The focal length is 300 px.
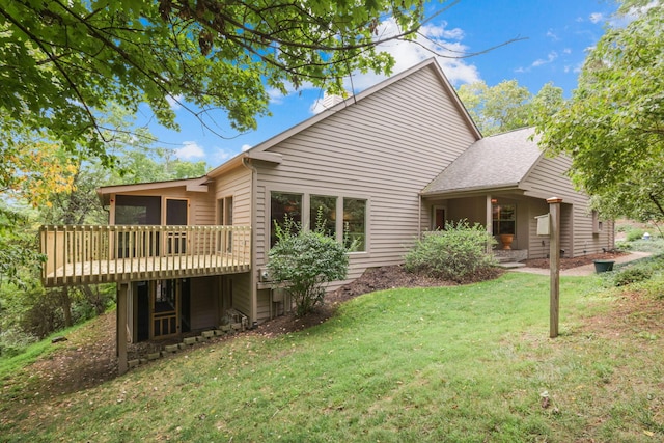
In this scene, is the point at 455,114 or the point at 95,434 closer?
the point at 95,434

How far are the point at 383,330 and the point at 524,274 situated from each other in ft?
19.2

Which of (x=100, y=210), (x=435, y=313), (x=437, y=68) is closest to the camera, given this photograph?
(x=435, y=313)

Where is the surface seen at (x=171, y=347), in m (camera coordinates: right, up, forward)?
(-3.72, -2.91, 6.99)

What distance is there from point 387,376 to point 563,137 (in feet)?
14.3

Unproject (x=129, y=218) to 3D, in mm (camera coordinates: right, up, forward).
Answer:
(-6570, 101, 9766)

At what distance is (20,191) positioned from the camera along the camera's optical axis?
8.25 metres

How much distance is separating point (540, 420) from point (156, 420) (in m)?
4.47

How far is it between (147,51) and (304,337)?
5.27 m

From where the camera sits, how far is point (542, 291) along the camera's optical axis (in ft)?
23.0

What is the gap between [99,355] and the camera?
8.74 metres

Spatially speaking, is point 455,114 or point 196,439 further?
point 455,114

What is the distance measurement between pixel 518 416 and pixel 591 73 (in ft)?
16.1

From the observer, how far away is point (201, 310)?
10516mm

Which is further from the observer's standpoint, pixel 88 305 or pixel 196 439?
pixel 88 305

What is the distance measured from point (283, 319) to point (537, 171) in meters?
9.49

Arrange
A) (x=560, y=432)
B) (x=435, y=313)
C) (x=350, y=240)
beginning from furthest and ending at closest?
(x=350, y=240) > (x=435, y=313) > (x=560, y=432)

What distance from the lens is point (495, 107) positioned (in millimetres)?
26250

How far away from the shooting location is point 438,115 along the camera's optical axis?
39.7 feet

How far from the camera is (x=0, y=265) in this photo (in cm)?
383

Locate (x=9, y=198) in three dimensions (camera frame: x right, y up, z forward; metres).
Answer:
(-8.91, 0.63, 8.34)

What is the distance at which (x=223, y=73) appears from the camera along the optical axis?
475cm

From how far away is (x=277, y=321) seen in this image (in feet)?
25.0
